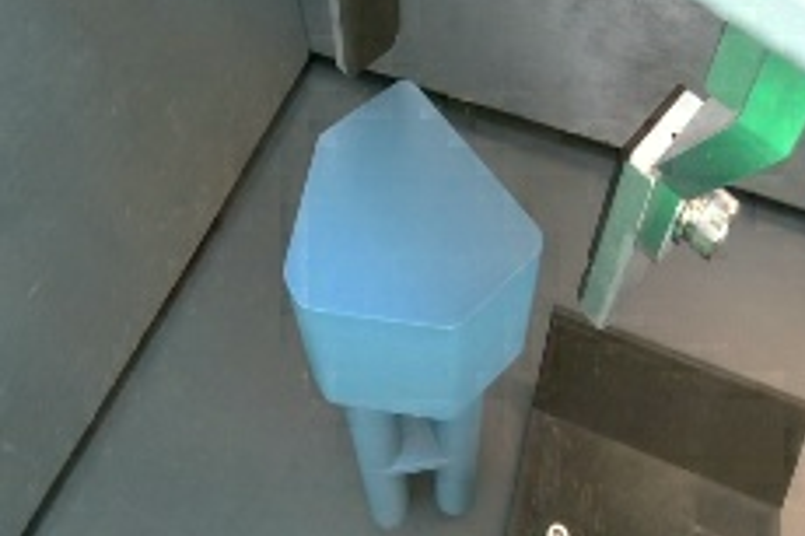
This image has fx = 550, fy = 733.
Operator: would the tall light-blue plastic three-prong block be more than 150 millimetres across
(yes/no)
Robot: no
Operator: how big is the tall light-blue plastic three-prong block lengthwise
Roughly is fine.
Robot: Somewhere around 118 millimetres.
